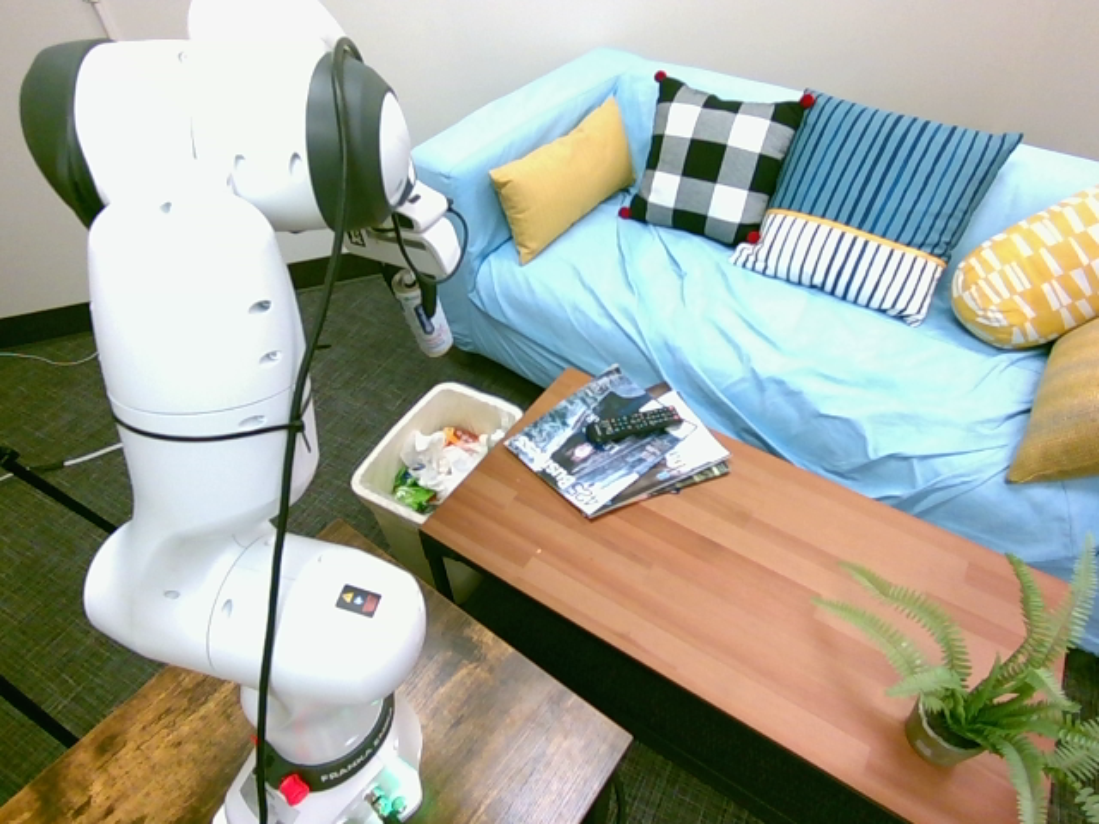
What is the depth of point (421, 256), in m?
0.942
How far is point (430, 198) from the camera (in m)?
0.904
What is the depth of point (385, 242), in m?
0.963
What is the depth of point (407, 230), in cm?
89.7
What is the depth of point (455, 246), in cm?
93.5
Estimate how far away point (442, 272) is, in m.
0.940
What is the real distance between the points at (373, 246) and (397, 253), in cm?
4.6
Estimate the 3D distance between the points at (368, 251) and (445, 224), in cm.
15.3
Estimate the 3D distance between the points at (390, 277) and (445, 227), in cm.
15.7
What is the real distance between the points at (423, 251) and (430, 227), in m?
0.044
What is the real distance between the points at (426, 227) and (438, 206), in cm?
3.5
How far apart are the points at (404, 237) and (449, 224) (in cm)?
6.9
